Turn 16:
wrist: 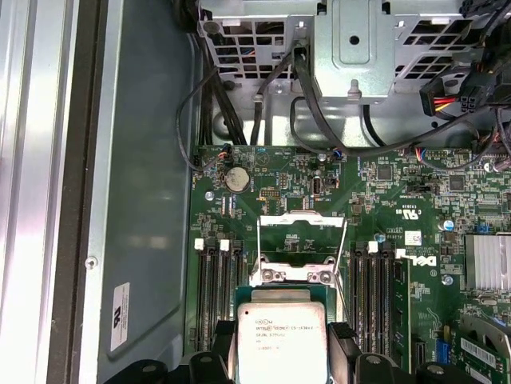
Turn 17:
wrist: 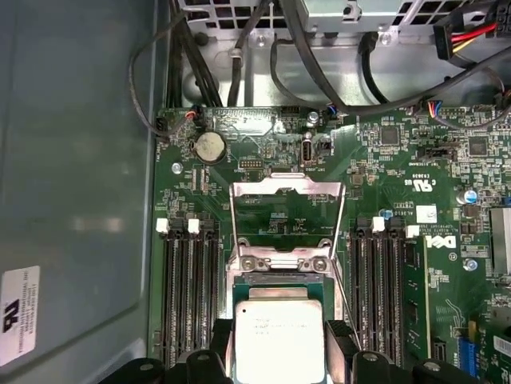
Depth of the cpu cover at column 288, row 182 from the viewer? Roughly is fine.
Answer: 0.17 m.
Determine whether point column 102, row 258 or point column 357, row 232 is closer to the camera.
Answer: Point column 102, row 258.
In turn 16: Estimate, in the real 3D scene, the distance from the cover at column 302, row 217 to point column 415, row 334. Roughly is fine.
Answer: 0.13 m.
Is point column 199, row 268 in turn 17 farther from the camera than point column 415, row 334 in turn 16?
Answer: Nope.
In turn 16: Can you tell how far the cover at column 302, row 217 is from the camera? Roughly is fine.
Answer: 0.26 m.
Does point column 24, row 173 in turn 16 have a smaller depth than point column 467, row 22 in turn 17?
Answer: Nope.
